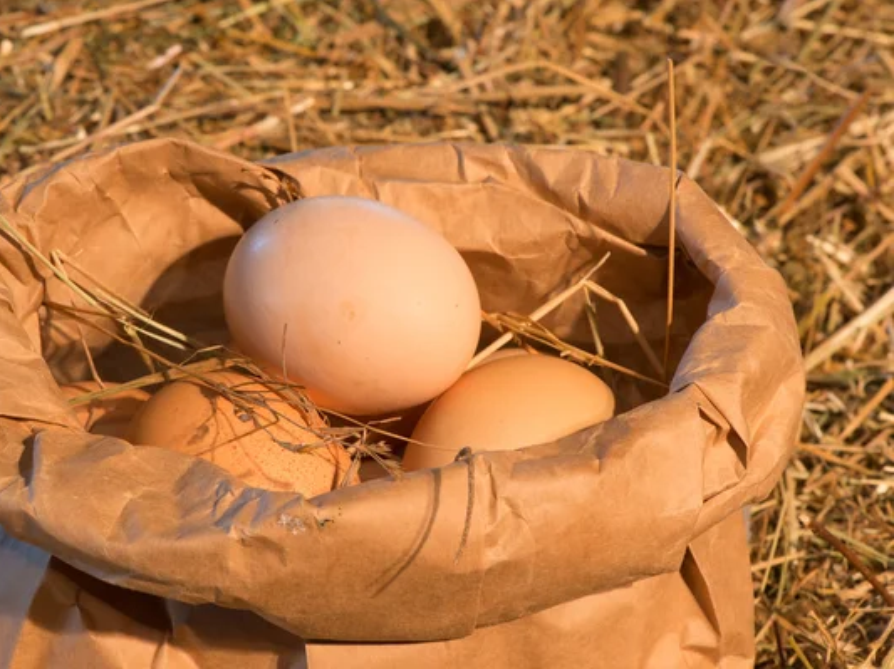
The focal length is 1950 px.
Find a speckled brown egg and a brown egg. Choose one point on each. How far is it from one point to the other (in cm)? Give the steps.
Speckled brown egg: at (242, 435), depth: about 42.0 cm
Brown egg: at (354, 304), depth: about 42.9 cm
Gap in the image plane: about 3.7 cm
Depth gap = 42.9 - 42.0 = 0.9 cm
Distance = sqrt(gap in the image plane^2 + depth gap^2) = sqrt(3.7^2 + 0.9^2) = 3.8 cm
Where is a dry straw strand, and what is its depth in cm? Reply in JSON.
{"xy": [673, 213], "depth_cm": 46.0}
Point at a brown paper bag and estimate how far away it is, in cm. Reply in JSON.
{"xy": [368, 544], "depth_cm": 37.3}
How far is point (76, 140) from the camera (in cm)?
59.7
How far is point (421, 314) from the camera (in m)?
0.434
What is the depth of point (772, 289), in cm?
43.6
